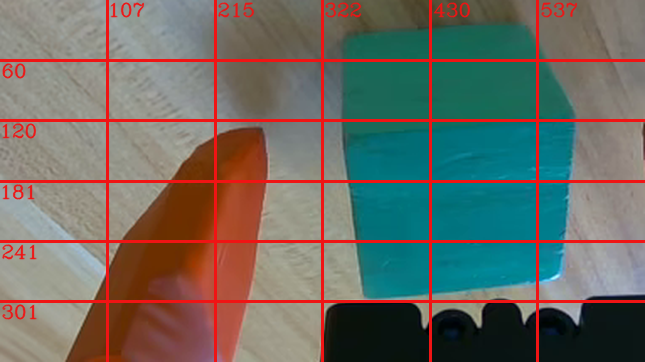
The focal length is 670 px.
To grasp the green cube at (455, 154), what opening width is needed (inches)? approximately 1.6 inches
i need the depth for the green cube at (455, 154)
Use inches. approximately 4.5 inches
